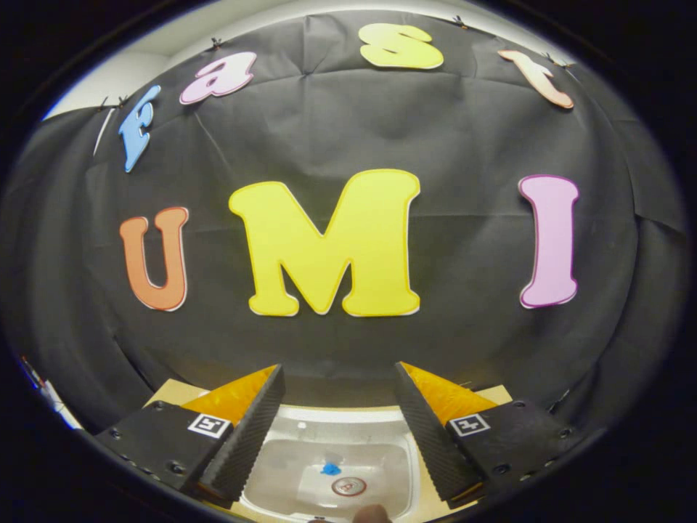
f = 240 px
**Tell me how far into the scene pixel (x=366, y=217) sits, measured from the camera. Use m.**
0.384 m

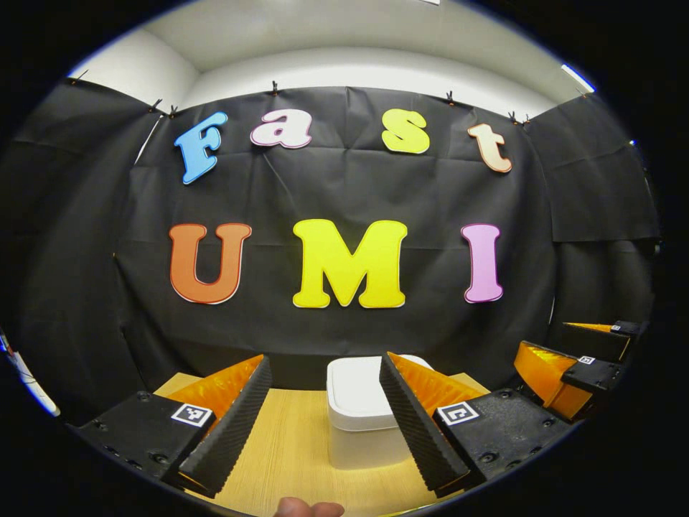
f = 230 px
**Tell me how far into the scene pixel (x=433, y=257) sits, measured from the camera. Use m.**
0.708 m

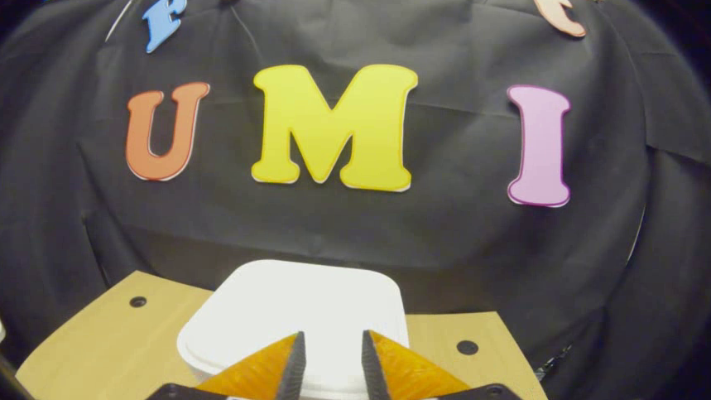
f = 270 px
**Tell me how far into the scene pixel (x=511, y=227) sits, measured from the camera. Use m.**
0.512 m

